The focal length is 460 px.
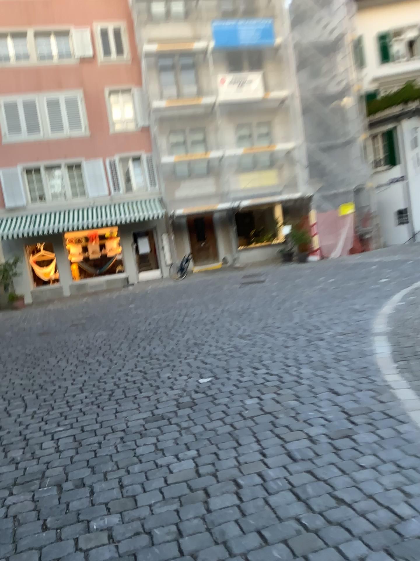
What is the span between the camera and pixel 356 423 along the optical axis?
312cm

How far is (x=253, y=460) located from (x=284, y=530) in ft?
2.24

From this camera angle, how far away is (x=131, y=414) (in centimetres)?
380

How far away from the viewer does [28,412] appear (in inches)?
164

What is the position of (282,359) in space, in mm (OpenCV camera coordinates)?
(762, 884, 4840)

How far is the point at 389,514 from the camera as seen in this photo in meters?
2.12

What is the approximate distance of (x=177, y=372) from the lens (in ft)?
15.8

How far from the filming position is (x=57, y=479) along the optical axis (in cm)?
285

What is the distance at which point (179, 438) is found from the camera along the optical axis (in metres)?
3.23

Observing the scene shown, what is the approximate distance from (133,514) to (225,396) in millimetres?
1676

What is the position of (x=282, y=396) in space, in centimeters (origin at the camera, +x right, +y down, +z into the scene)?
(60, 99, 378)

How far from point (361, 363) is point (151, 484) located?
8.19ft

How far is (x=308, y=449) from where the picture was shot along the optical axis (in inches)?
111

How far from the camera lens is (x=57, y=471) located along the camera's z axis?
296cm

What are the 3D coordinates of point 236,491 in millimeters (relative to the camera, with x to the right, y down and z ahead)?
(145, 1149, 2471)
